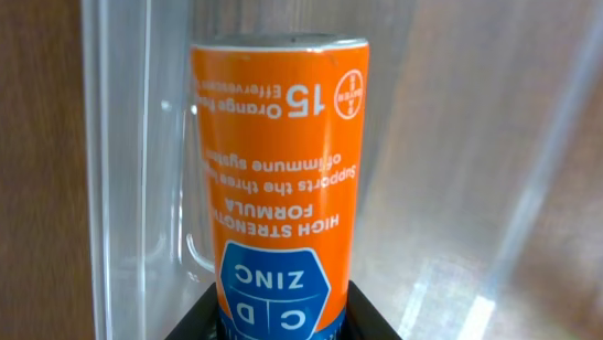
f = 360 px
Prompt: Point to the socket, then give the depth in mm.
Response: No socket in view, so I can't say.

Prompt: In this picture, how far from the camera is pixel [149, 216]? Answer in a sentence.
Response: The camera depth at pixel [149, 216] is 206 millimetres.

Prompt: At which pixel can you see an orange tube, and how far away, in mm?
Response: [279, 183], 59 millimetres

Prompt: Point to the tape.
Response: I can't find the tape in this picture.

